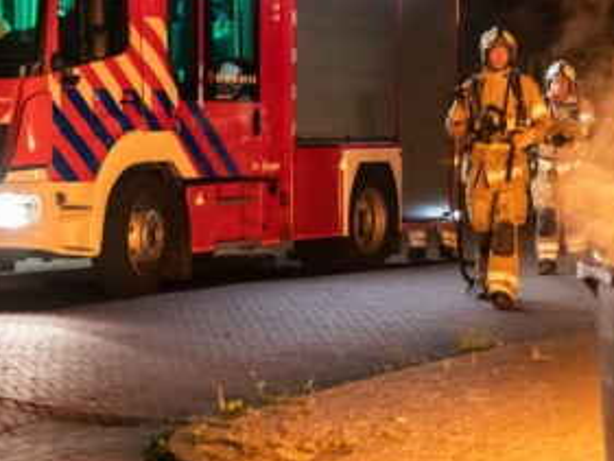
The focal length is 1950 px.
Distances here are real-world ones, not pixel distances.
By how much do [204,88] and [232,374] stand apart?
202 inches

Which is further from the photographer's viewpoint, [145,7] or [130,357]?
[145,7]

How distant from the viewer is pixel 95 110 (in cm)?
1495

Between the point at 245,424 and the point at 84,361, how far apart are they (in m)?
3.06

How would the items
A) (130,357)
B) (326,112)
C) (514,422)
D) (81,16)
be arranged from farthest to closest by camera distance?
(326,112) > (81,16) > (130,357) > (514,422)

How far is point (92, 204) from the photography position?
14866mm

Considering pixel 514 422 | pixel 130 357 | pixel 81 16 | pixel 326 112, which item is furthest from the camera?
pixel 326 112

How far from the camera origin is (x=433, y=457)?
8.35m

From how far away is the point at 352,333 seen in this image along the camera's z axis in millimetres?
13214

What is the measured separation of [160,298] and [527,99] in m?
3.57

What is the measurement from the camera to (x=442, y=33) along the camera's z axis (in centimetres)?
1951

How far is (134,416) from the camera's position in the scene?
9.94 m

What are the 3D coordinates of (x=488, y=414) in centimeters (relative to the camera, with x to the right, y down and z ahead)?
(87, 88, 933)

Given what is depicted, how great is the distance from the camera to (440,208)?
19304 mm

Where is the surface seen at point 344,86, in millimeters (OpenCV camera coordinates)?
(339, -1313, 17745)

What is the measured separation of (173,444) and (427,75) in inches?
428

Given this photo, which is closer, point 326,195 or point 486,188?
point 486,188

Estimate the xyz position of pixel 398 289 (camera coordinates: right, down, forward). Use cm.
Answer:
(77, 49, 1624)

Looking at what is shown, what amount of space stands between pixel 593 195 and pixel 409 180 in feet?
8.44

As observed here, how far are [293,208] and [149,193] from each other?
66.4 inches

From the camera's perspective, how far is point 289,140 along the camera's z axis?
1684cm

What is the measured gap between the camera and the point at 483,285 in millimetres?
14585

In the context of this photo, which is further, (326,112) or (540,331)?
(326,112)
